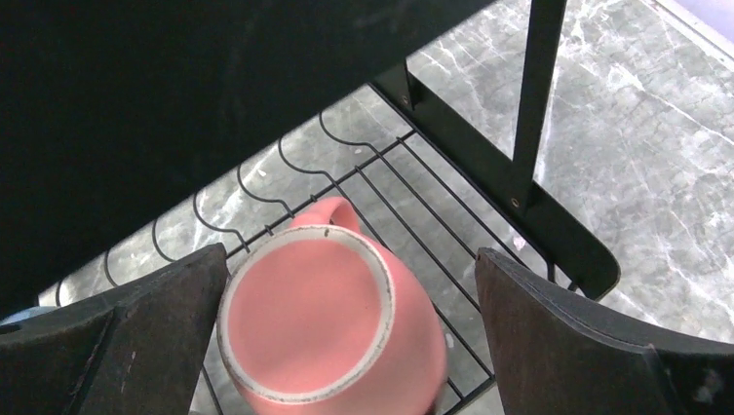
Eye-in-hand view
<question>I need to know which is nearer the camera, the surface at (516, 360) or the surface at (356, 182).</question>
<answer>The surface at (516, 360).</answer>
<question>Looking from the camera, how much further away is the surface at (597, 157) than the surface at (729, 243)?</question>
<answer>Around 4.3 cm.</answer>
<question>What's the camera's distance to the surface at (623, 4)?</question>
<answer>Around 34.8 cm.</answer>
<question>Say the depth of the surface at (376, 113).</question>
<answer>Around 33.4 cm.</answer>
